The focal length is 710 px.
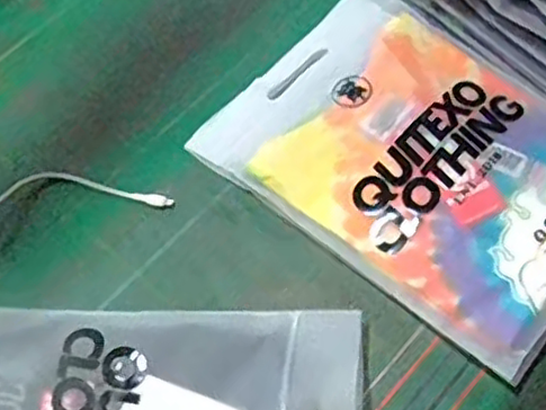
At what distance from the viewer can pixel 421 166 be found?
0.609 meters

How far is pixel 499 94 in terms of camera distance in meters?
0.643

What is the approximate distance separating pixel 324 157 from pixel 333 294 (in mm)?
121

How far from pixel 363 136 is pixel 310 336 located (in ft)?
0.604

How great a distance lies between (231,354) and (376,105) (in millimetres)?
254

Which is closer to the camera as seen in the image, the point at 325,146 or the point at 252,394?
the point at 252,394

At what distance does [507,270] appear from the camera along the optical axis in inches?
21.87

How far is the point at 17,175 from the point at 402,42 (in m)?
0.371

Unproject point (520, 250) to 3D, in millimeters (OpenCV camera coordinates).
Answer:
(202, 36, 560)

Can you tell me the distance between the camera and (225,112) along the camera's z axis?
0.700 m

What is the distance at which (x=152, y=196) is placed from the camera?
65.9cm

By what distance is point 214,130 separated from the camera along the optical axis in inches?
26.90

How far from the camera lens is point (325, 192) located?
61.8 cm

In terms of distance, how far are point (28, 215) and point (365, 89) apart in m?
0.317

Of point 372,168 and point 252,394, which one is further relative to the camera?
point 372,168

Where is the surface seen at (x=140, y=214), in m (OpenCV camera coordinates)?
(-0.113, 0.011, 0.651)

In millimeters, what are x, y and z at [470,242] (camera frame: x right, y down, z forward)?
(163, 31, 571)

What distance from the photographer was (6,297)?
0.629m

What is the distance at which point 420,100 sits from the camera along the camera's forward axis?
0.636 meters

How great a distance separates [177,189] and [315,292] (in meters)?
0.165
